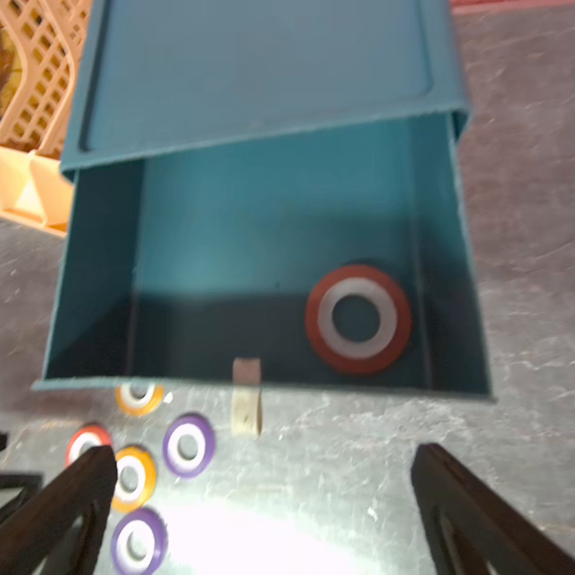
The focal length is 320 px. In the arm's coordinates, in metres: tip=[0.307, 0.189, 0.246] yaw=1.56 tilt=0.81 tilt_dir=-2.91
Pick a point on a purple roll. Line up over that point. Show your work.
Purple roll: pixel (189, 426)
Spot straight below the gripper: (320, 416)
Offset right in the image ≈ -0.132 m
Offset up in the image ≈ -0.010 m
Image right, in the arm's axes = (cos(yaw), sin(yaw)) = (cos(1.56), sin(1.56)) = (0.011, 1.000)
Image up, in the arm's axes = (-sin(yaw), cos(yaw)) = (-1.000, 0.011)
Move = offset right × image right + offset up × image up = -0.132 × (0.011, 1.000) + (-0.010) × (-1.000, 0.011) = (0.009, -0.132) m
Goal = tip + move = (0.307, 0.189) + (0.009, -0.132) = (0.316, 0.057) m
Distance to move = √(0.009² + (-0.132)²) = 0.132 m
Lined up before the move (within 0.02 m)? 0.132 ≥ 0.02, so no
